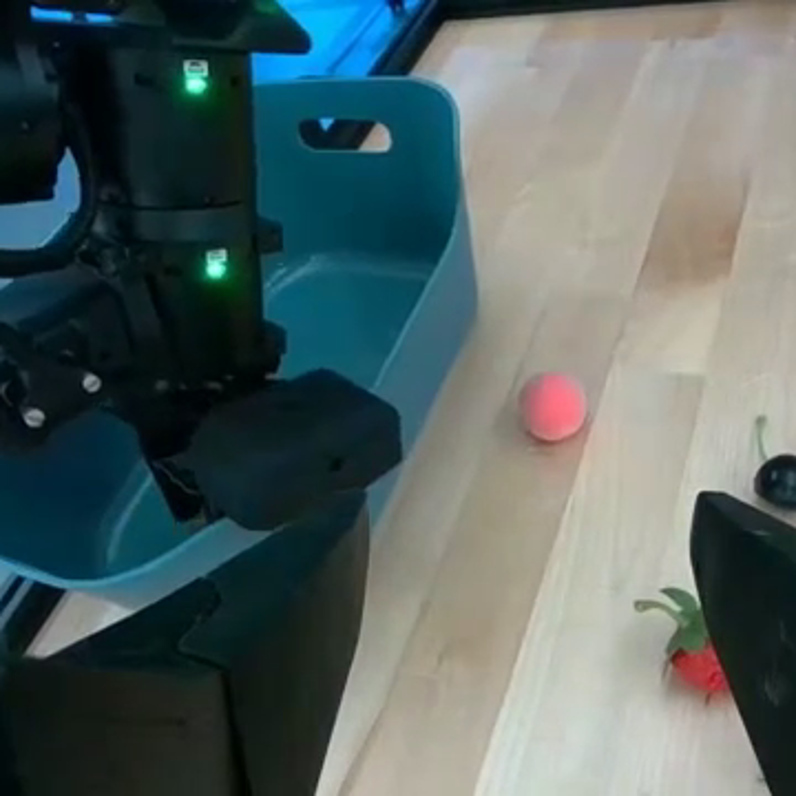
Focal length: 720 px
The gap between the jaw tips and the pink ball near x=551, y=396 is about 9.2 in.
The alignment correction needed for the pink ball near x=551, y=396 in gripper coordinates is 1.2 in to the right and 2.2 in down.
